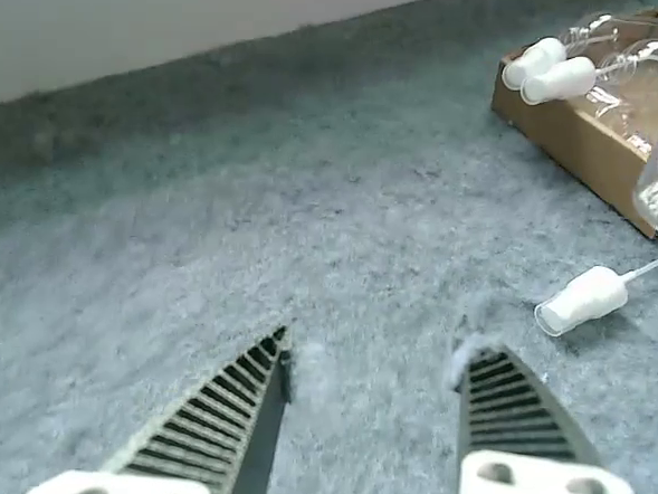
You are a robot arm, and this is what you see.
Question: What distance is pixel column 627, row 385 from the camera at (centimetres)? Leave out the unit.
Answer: 23.6

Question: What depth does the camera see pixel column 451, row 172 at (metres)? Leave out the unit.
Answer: 0.334

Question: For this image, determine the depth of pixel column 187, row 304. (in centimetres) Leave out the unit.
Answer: 27.7

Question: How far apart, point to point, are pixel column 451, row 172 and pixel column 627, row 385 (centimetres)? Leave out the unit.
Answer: 16.1

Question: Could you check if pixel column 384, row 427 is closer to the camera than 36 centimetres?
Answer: Yes

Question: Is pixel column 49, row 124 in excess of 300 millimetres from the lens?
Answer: Yes

